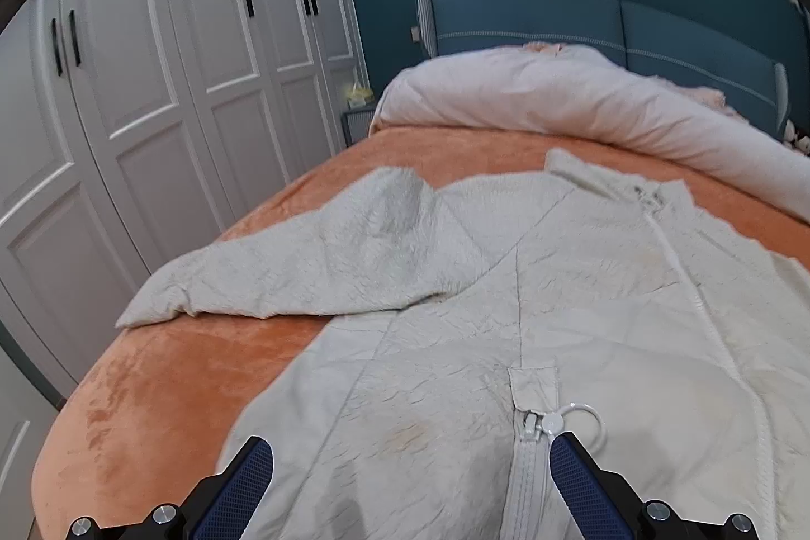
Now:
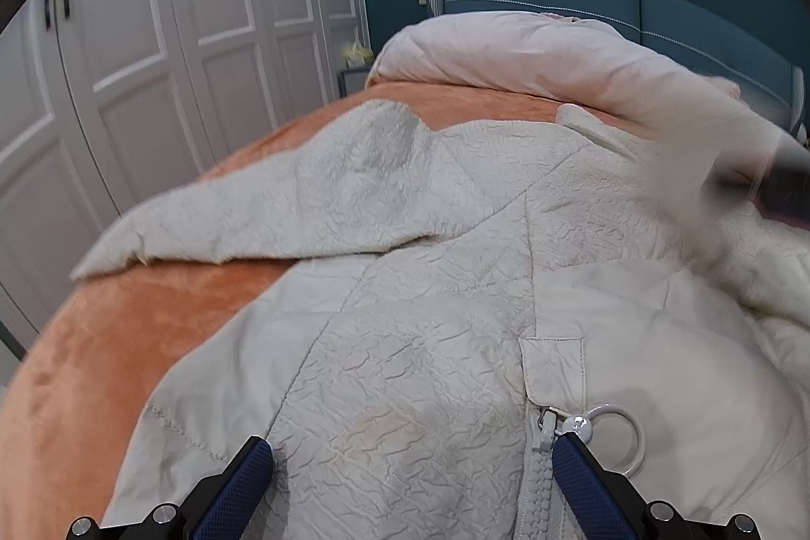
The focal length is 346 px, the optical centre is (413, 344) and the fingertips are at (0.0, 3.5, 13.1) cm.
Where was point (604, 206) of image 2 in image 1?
[582, 253]
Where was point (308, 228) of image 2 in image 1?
[340, 290]
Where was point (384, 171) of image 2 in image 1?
[397, 235]
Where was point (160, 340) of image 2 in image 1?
[219, 383]
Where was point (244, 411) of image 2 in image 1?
[304, 433]
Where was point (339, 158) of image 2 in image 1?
[359, 225]
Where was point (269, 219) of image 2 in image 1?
[304, 280]
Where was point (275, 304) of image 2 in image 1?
[320, 354]
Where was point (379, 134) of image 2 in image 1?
[391, 201]
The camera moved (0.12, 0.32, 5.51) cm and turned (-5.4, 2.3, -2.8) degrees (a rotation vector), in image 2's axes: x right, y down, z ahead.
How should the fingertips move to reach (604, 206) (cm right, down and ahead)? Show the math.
Same point in image 1: (582, 253)
Lens distortion: too large to triangulate
Depth: about 21.1 cm
Right of the camera: about 13.9 cm
Down from the camera: about -10.1 cm
Offset = (right, down, depth) - fingertips = (13.9, -10.1, 21.1) - (0.0, 3.5, 13.1) = (13.9, -13.6, 8.0) cm
Would closing now pinch that exact spot? no
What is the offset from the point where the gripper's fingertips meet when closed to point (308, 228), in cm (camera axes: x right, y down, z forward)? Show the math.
Same point in image 1: (340, 290)
Lens distortion: too large to triangulate
Depth: about 21.5 cm
Right of the camera: about -7.1 cm
Down from the camera: about -7.7 cm
Offset = (right, down, depth) - fingertips = (-7.1, -7.7, 21.5) - (0.0, 3.5, 13.1) = (-7.1, -11.2, 8.4) cm
Would closing now pinch that exact spot? no
